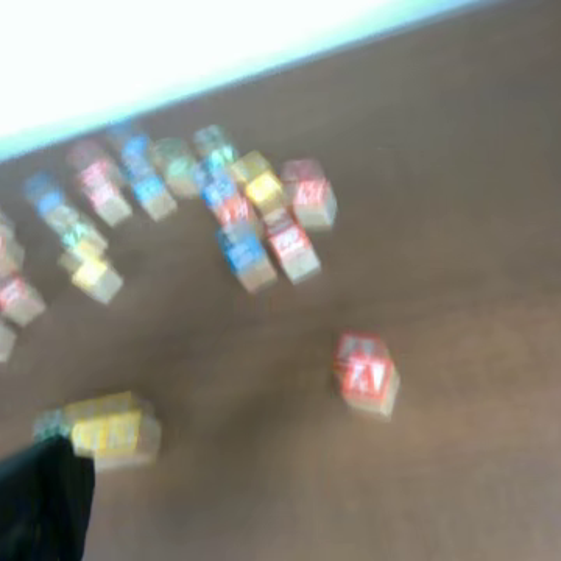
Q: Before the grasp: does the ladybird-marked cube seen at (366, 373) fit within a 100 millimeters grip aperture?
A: Yes
